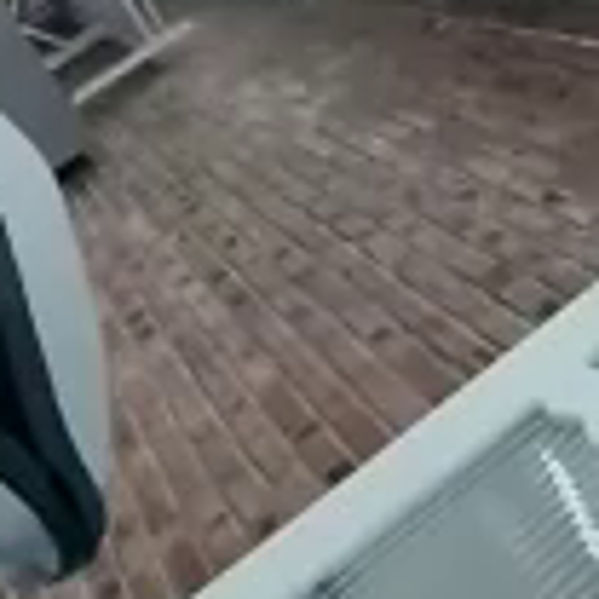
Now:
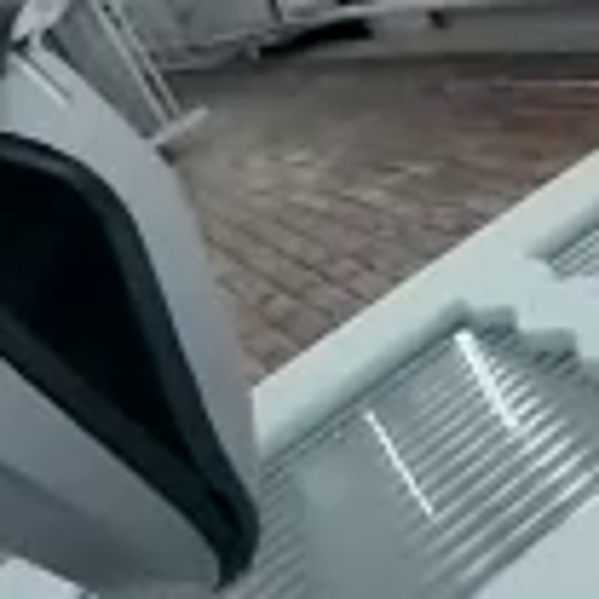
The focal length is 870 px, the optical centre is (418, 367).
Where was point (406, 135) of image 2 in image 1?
[403, 78]
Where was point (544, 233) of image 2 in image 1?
[595, 342]
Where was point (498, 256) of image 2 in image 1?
[566, 361]
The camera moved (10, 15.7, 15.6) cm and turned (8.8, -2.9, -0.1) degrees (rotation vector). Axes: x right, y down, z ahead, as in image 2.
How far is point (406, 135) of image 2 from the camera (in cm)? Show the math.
In image 1: (403, 78)
Lens distortion: too large to triangulate
Depth by eye: about 198.8 cm
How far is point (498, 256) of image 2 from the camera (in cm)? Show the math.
In image 1: (566, 361)
Lens distortion: small
Without the rotation = (566, 361) rotated by (-8.8, 2.9, 0.1) degrees = (614, 496)
Disparity in y = 496 - 256 = 240 px
Pixels from centre = 496 - 367 = 129 px
Depth = (focal length * move down - pixels from centre * move ahead) / disparity = (870 * 15.7 - 129 * 15.6) / 240 = (13659 - 2012.4) / 240 = 11646.6 / 240 = 48.5 cm
